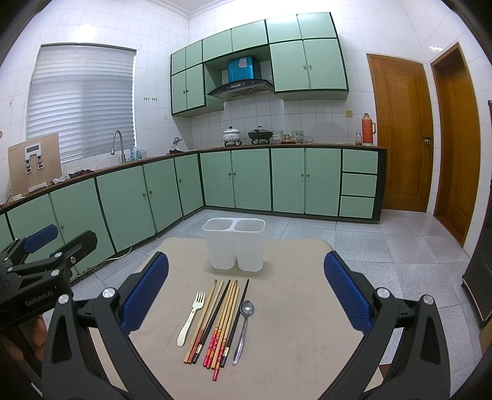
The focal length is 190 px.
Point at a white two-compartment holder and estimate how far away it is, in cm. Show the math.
Location: (233, 239)
Edges: (206, 243), (264, 245)
Size in pixels = √((264 - 206)² + (245 - 243)²) = 58 px
Real size ≈ 14.3 cm
Distance from the camera = focal length × real size / size in pixels = 190 × 14.3 / 58 = 46.8 cm
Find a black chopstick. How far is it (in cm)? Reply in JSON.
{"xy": [233, 330], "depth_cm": 29.4}
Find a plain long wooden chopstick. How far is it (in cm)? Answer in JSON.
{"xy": [209, 298], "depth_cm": 37.8}
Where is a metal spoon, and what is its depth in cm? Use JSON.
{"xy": [246, 307], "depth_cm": 34.9}
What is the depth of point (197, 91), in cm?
210.4
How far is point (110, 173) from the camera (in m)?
1.241
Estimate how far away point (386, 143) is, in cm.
173.6
